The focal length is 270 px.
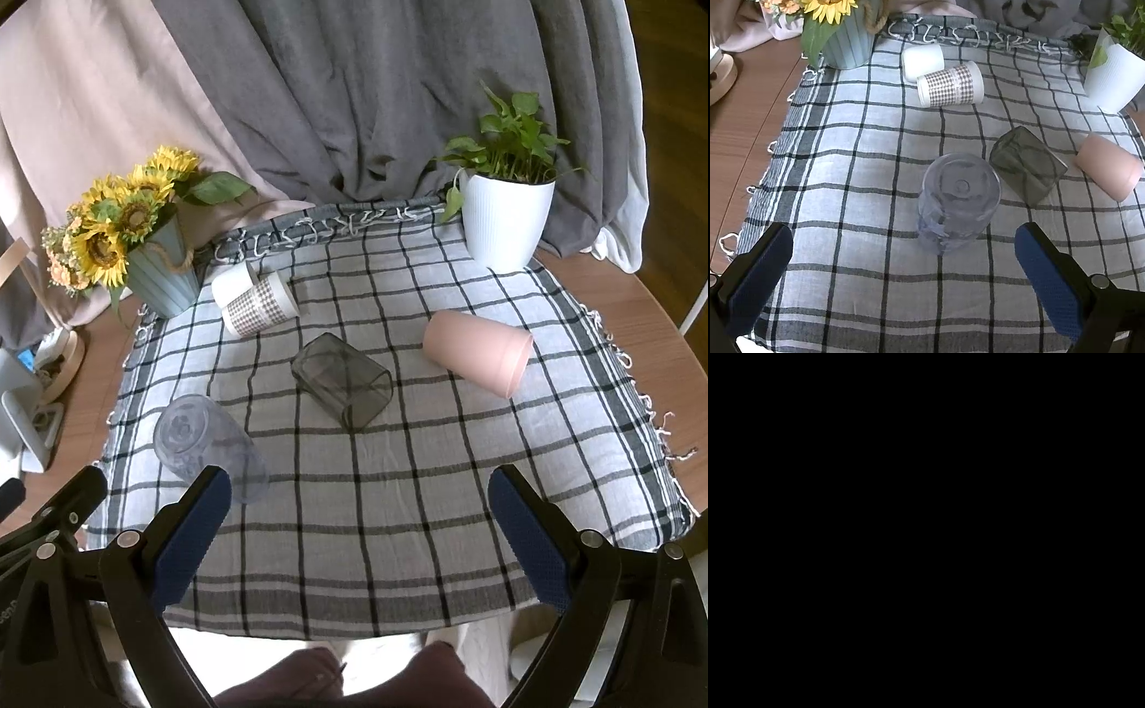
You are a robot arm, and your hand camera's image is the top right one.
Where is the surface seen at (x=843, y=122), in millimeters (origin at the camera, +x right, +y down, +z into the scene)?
(-128, -81, 395)

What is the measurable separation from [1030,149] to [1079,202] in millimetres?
123

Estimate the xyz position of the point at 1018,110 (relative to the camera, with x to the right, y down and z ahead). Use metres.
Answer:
(0.163, -0.114, 0.451)

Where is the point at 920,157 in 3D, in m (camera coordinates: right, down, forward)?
(-0.009, -0.027, 0.377)

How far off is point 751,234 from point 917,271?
213 millimetres

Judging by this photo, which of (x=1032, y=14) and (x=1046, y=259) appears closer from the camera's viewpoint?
(x=1046, y=259)

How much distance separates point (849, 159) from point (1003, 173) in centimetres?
21.6

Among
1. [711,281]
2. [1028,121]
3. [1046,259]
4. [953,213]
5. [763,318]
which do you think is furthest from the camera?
[1028,121]

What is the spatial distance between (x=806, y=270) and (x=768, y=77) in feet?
1.304

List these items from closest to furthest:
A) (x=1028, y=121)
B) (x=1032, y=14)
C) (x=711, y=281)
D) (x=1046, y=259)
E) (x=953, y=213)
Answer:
(x=711, y=281) → (x=1046, y=259) → (x=953, y=213) → (x=1028, y=121) → (x=1032, y=14)

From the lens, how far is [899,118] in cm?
41.3

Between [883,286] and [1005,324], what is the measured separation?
0.479 ft

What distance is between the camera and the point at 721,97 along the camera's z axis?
0.404 meters

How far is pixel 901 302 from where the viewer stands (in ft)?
0.897

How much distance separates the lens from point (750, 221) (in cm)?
29.3

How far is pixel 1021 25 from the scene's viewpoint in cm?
53.6

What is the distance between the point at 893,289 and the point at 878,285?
17mm

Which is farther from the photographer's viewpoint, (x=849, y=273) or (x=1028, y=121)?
(x=1028, y=121)

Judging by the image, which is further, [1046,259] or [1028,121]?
[1028,121]

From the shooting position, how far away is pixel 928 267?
298 mm

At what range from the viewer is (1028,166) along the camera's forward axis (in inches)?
12.81

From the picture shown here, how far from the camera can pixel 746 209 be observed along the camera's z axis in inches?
12.09

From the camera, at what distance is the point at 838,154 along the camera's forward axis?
36.3 cm
